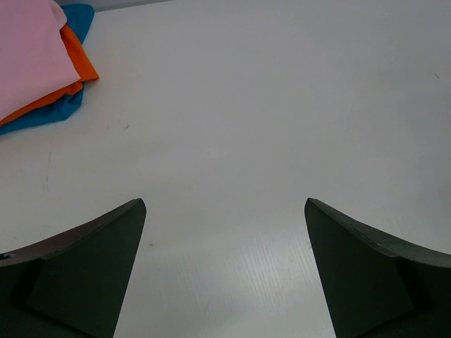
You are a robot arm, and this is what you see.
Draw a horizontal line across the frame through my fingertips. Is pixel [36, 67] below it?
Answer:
No.
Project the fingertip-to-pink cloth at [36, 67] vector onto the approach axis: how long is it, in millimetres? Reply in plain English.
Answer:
Counting only the direction the gripper points, the pink cloth at [36, 67] is ahead of the jaw tips by 265 millimetres.
